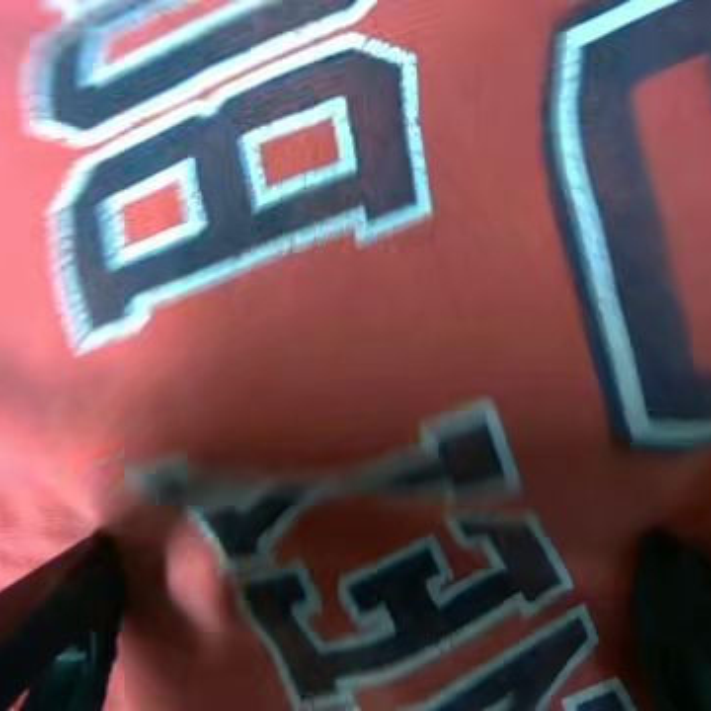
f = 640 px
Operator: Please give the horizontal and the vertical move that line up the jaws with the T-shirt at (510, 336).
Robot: Right: 2.1 centimeters, then up: 3.3 centimeters.
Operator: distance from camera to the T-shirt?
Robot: 9.8 centimeters.
